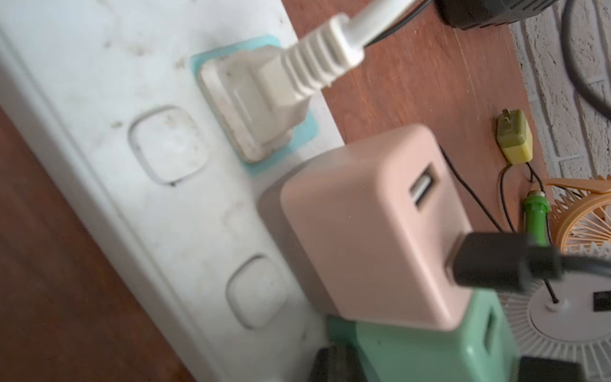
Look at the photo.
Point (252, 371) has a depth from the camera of 90 mm.
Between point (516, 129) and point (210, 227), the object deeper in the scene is point (516, 129).
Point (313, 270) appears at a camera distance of 99 mm.
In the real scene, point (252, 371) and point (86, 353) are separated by 40 mm, point to point.
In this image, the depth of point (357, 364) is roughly 85 mm.
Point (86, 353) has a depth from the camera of 84 mm.
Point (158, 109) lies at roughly 78 mm from the camera.
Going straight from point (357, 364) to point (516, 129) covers 349 mm.
